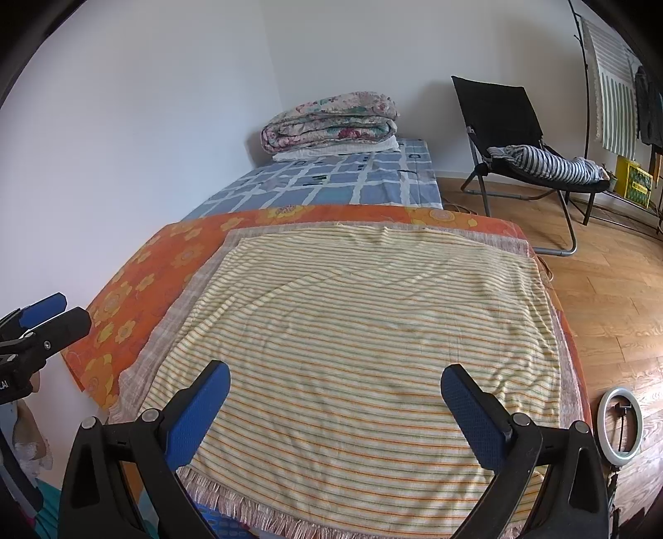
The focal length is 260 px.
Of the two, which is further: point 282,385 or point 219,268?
point 219,268

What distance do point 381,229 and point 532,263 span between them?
304mm

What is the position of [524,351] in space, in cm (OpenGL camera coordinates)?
(24.3, -8.1, -25.1)

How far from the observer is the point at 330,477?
19.5cm

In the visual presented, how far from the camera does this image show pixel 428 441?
0.205 m

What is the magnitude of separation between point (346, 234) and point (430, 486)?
0.432 meters

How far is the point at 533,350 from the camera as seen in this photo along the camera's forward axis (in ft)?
0.815

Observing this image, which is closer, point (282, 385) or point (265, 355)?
point (282, 385)

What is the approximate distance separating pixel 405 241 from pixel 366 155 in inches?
34.94

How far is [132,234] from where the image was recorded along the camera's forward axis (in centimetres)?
71.6

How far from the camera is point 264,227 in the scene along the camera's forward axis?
0.551 meters

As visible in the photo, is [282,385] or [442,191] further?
[442,191]

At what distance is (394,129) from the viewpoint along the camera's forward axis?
3.549 feet

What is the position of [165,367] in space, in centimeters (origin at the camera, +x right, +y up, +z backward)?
(-24.5, -11.6, -30.0)

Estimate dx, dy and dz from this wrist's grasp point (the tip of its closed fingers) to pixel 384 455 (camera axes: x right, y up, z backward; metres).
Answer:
(0.048, -0.124, -0.074)

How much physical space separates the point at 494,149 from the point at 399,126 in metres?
0.820

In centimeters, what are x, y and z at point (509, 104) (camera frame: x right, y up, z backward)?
(106.5, 111.3, -95.5)

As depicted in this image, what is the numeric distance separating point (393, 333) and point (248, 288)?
0.814 feet

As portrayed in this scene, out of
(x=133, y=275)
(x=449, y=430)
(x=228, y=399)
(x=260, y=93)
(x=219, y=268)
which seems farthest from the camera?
(x=260, y=93)

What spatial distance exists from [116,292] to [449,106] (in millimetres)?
1997

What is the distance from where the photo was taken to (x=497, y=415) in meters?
0.064

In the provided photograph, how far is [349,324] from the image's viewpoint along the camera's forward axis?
0.329m

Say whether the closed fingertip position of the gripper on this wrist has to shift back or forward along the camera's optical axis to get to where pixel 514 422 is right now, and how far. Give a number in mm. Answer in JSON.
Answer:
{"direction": "back", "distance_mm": 71}

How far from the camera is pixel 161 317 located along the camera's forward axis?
1.363 feet

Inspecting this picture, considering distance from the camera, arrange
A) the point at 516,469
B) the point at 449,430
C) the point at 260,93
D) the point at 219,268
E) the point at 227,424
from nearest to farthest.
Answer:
1. the point at 516,469
2. the point at 449,430
3. the point at 227,424
4. the point at 219,268
5. the point at 260,93

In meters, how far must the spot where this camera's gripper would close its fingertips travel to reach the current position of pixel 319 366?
0.171

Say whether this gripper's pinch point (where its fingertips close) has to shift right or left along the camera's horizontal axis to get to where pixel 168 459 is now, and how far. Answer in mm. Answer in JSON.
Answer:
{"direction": "left", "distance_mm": 50}
